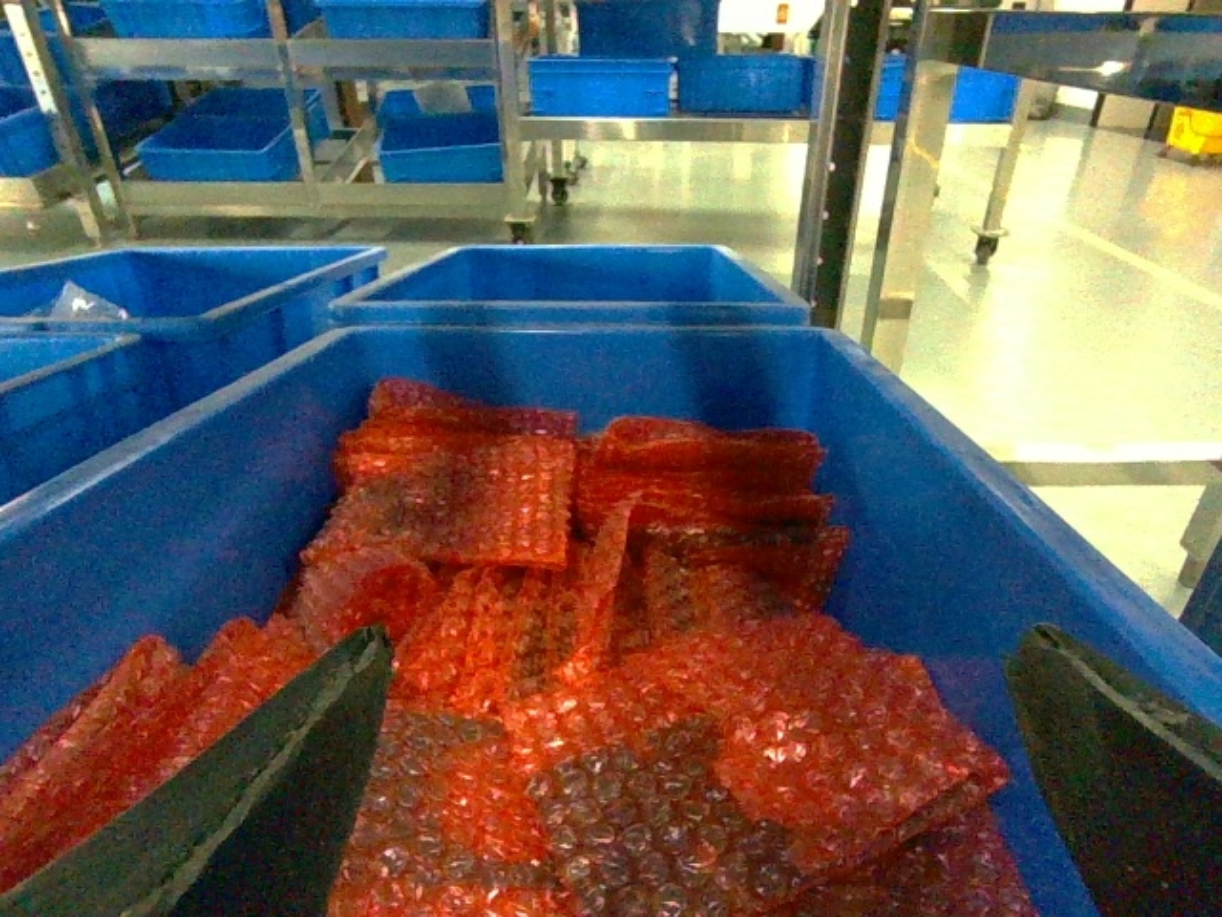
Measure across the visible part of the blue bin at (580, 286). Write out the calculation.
Real span ≈ 34.7 cm
Endpoints: (369, 286), (779, 286)
Span in the image = 779 - 369 = 410 px
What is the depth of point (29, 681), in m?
0.243
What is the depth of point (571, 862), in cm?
21.7
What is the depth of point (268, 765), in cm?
7.1
